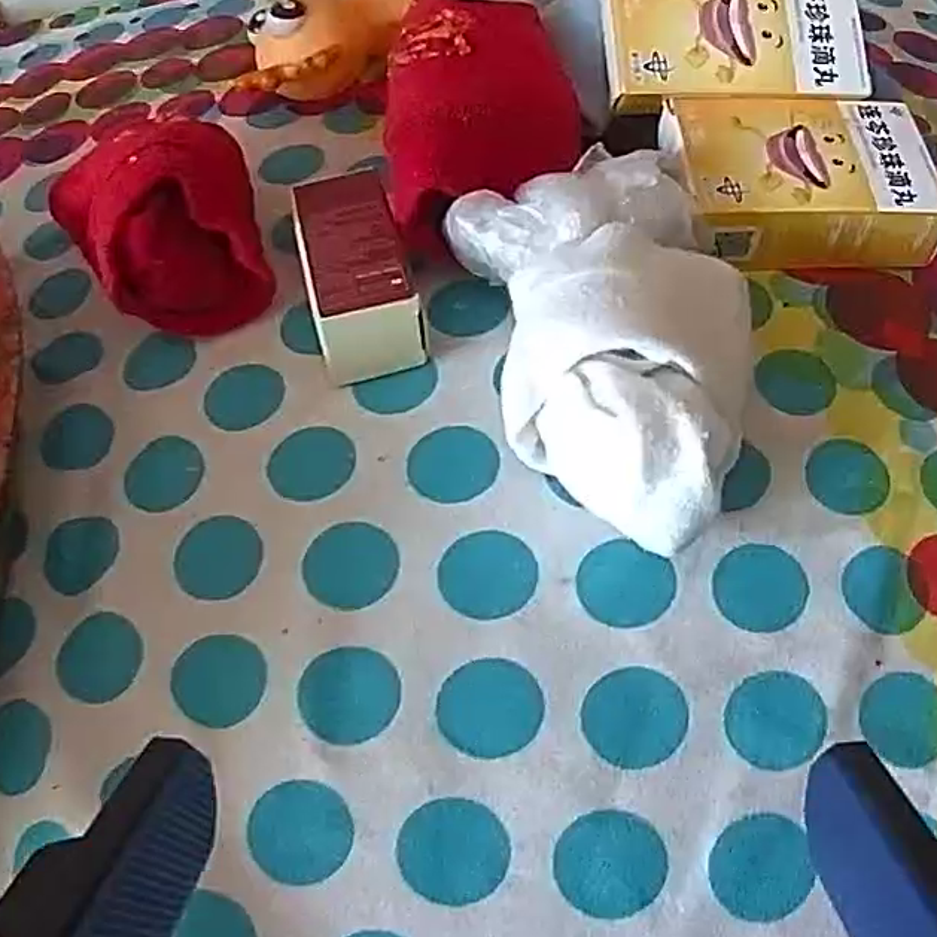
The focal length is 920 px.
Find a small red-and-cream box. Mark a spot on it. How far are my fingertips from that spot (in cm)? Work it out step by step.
Where the fingertips would meet: pixel (504, 733), depth: about 13.1 cm
Small red-and-cream box: pixel (359, 286), depth: about 23.6 cm
Ahead = object depth - fingertip depth = 23.6 - 13.1 = 10.5 cm
Right of the fingertips: about -3.8 cm
Down from the fingertips: about -9.0 cm
Total distance = sqrt(ahead^2 + right^2 + down^2) = sqrt(10.5^2 + (-3.8)^2 + (-9.0)^2) = 14.3 cm
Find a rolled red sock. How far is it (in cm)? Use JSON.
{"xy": [166, 225], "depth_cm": 23.3}
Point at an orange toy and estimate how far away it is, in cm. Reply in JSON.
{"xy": [319, 32], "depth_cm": 29.8}
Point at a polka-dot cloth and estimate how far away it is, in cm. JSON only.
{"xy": [522, 657], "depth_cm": 21.0}
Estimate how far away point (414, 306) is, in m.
0.237
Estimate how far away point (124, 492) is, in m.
0.238
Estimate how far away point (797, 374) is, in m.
0.252
